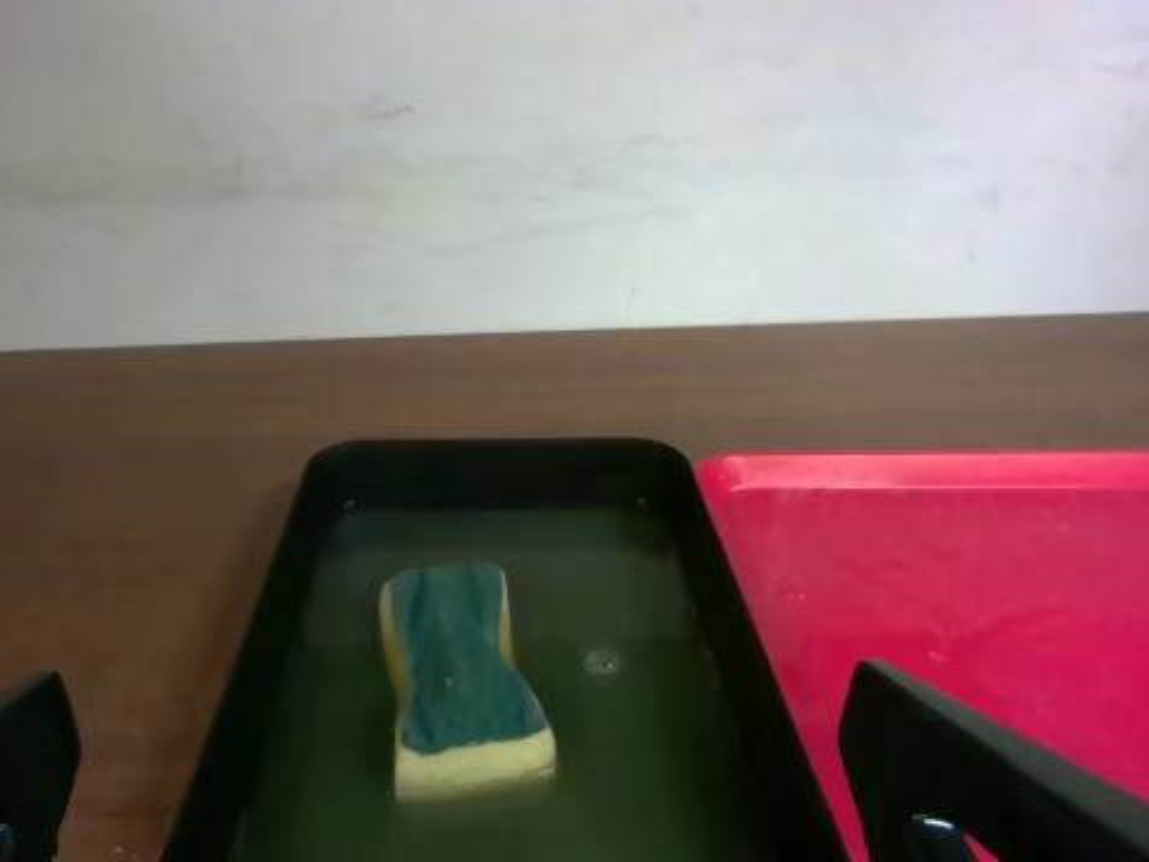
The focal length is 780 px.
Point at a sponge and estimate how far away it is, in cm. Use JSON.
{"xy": [475, 745], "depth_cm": 25.8}
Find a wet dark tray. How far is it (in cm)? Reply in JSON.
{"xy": [683, 786], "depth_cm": 26.9}
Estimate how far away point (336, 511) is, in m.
0.403
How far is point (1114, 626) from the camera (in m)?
0.330
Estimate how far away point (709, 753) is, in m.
0.281
